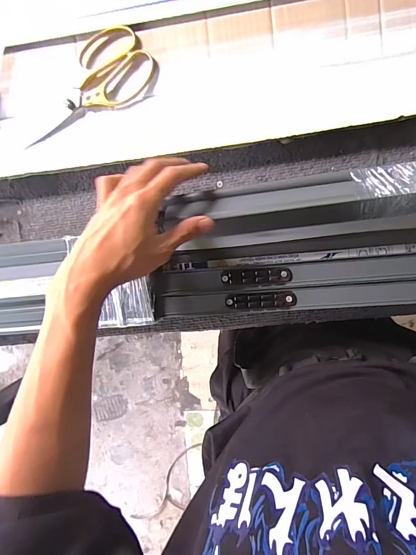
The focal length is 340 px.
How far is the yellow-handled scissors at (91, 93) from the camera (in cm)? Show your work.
Edge pixels: (25, 145), (151, 92)
Actual size across the view ≈ 16.9 cm
Apparent size = √((151 - 25)² + (145 - 92)²) = 137 px
Depth = focal length · actual size / apparent size = 340 · 16.9 / 137 = 41.9 cm
